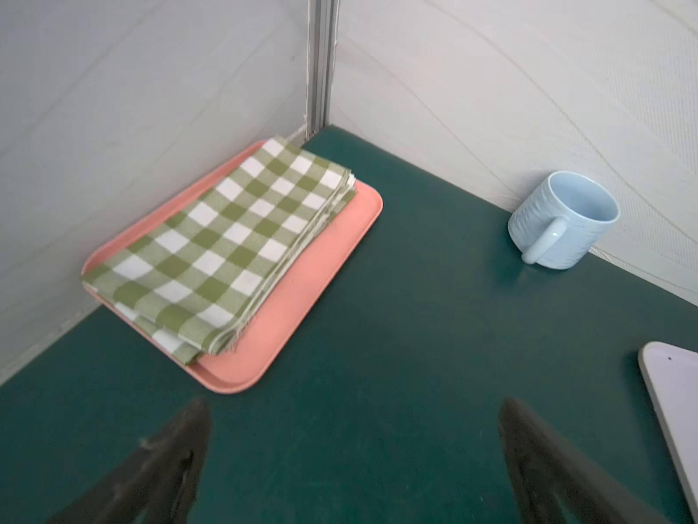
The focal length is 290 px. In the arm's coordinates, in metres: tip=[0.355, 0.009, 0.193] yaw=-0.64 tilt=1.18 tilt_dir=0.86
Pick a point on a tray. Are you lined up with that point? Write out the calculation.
Tray: at (227, 372)
Spot straight below the gripper: (318, 478)
Error right in the image ≈ -0.087 m
Error up in the image ≈ 0.074 m
Image right, in the arm's axes = (cos(yaw), sin(yaw)) = (cos(-0.64), sin(-0.64)) = (0.802, -0.597)
Image up, in the arm's axes = (-sin(yaw), cos(yaw)) = (0.597, 0.802)
Move = error right × image right + error up × image up = -0.087 × (0.802, -0.597) + 0.074 × (0.597, 0.802) = (-0.026, 0.111) m
Goal = tip + move = (0.355, 0.009) + (-0.026, 0.111) = (0.329, 0.120) m
Distance to move = √((-0.026)² + 0.111²) = 0.114 m
Lined up (within 0.02 m)? 0.114 ≥ 0.02, so no
